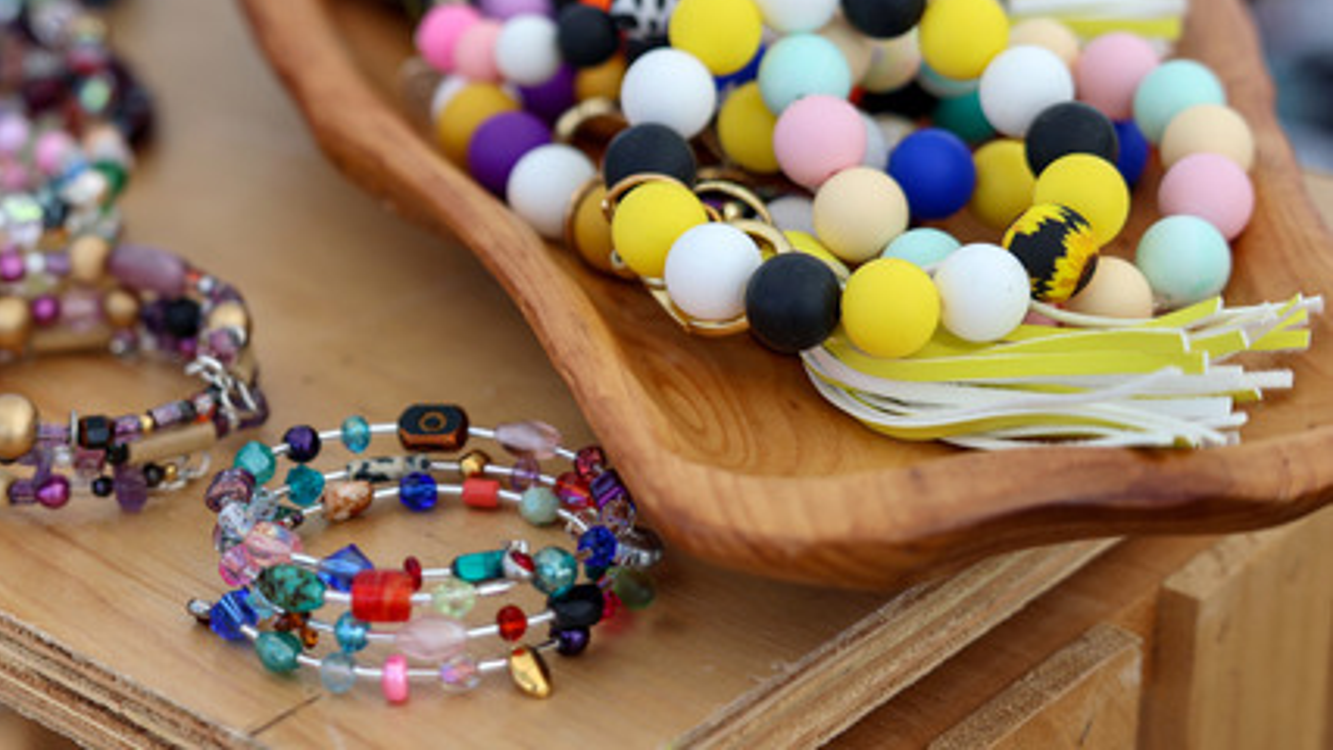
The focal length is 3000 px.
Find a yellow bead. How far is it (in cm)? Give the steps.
Pixel: (891, 307)
Edge pixels: (875, 260), (906, 354)
Apparent size = √((906 - 875)² + (354 - 260)²) = 99 px
True size ≈ 1.5 cm
Depth = focal length · true size / apparent size = 3000 · 1.5 / 99 = 45.5 cm
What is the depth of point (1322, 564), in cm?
52.5
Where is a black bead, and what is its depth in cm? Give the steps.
Pixel: (791, 301)
Edge pixels: (785, 351), (800, 254)
Apparent size = √((800 - 785)² + (351 - 254)²) = 98 px
True size ≈ 1.5 cm
Depth = focal length · true size / apparent size = 3000 · 1.5 / 98 = 45.9 cm
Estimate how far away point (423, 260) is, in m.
0.555
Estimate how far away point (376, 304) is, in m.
0.538
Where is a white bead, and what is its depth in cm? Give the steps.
Pixel: (710, 270)
Edge pixels: (688, 314), (732, 226)
Apparent size = √((732 - 688)² + (314 - 226)²) = 98 px
True size ≈ 1.5 cm
Depth = focal length · true size / apparent size = 3000 · 1.5 / 98 = 45.9 cm
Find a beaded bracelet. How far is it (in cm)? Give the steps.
Pixel: (401, 589)
Edge pixels: (226, 557), (657, 545)
Apparent size = √((657 - 226)² + (557 - 545)²) = 431 px
True size ≈ 6.4 cm
Depth = focal length · true size / apparent size = 3000 · 6.4 / 431 = 44.5 cm
